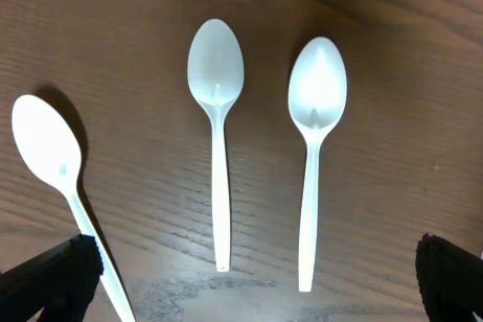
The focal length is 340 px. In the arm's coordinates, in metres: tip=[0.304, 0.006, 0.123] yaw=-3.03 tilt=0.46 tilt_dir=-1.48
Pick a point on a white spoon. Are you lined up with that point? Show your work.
White spoon: pixel (214, 55)
Going straight down, the gripper lands at: (249, 184)
Offset right in the picture: about -0.024 m
Offset up in the picture: about 0.086 m
Picture right, in the arm's axes = (cos(yaw), sin(yaw)) = (cos(-3.03), sin(-3.03)) = (-0.994, -0.111)
Picture up, in the arm's axes = (-sin(yaw), cos(yaw)) = (0.111, -0.994)
Move = offset right * picture right + offset up * picture up = -0.024 * (-0.994, -0.111) + 0.086 * (0.111, -0.994) = (0.033, -0.083) m
New position = tip + move = (0.304, 0.006) + (0.033, -0.083) = (0.337, -0.077) m
Length of the move = sqrt(0.033^2 + (-0.083)^2) = 0.089 m
Lined up (within 0.02 m)? 0.089 >= 0.02, so no
